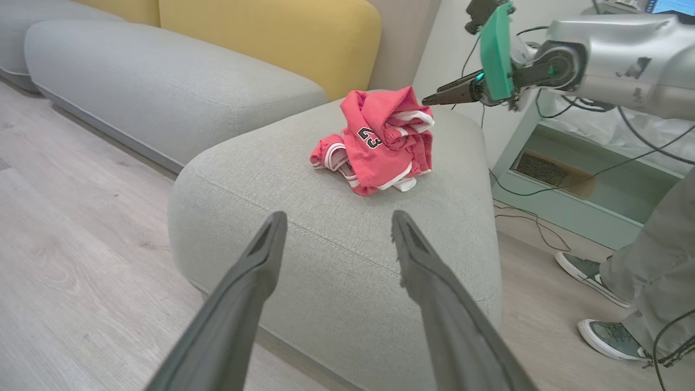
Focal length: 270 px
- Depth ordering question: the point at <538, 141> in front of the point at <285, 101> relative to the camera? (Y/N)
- N.
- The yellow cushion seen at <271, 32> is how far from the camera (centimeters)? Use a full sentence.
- Relative to the camera, the yellow cushion seen at <271, 32> sits at a depth of 115.3 cm.
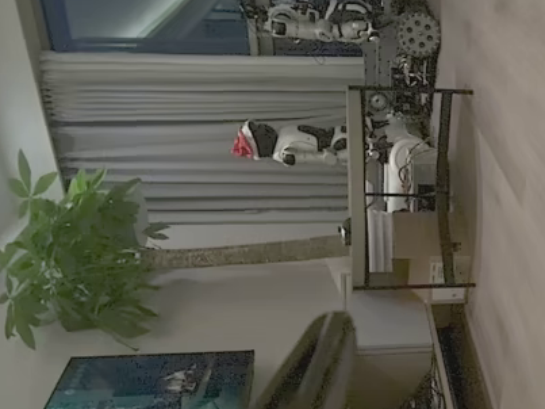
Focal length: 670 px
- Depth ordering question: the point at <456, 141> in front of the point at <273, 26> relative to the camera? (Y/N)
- Y.
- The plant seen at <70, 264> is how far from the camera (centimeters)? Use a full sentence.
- Relative to the camera, the plant seen at <70, 264> sits at a depth of 334.7 cm.
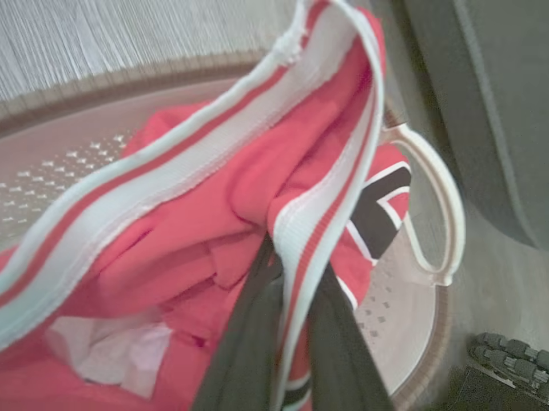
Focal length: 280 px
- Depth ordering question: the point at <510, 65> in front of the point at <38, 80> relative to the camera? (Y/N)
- Y.
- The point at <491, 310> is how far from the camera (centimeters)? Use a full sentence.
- Relative to the camera, the point at <491, 310> sits at a depth of 45.3 cm.
